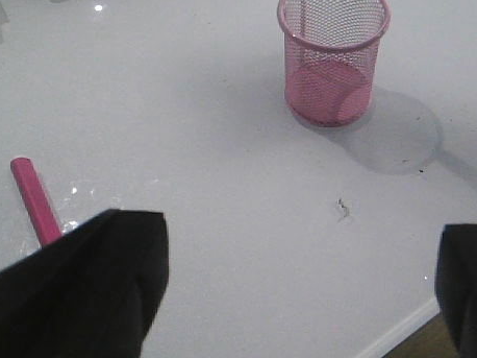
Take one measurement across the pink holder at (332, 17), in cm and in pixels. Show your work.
Actual size ≈ 7.6 cm
Edges: (285, 55), (378, 46)
Apparent size = sqrt((378 - 285)^2 + (55 - 46)^2) = 93 px
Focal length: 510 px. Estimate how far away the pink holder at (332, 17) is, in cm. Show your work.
Distance = focal length * actual size / apparent size = 510 * 7.6 / 93 = 41.7 cm
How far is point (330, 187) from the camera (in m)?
0.42
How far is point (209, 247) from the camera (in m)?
0.39
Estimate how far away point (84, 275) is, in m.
0.09
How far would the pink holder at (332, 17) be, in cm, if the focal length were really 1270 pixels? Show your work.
Distance = focal length * actual size / apparent size = 1270 * 7.6 / 93 = 103.8 cm
